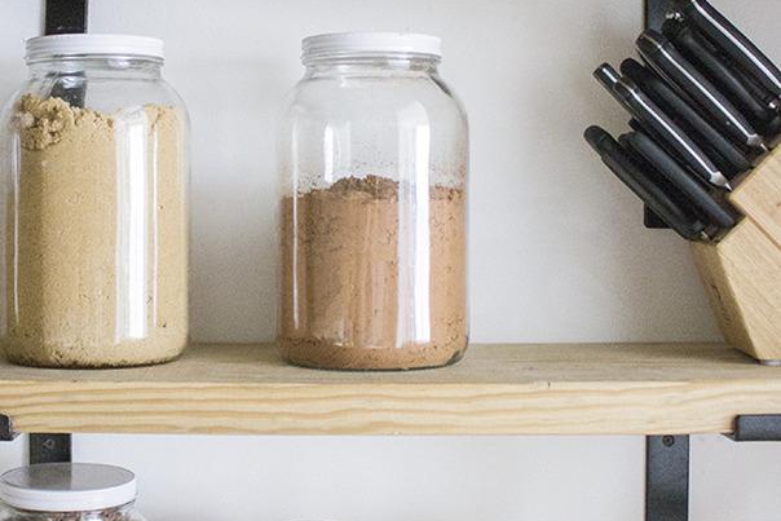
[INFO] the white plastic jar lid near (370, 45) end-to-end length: 0.1 m
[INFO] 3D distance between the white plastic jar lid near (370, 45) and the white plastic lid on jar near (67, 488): 0.4 m
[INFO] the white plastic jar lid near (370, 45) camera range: 1.5 m
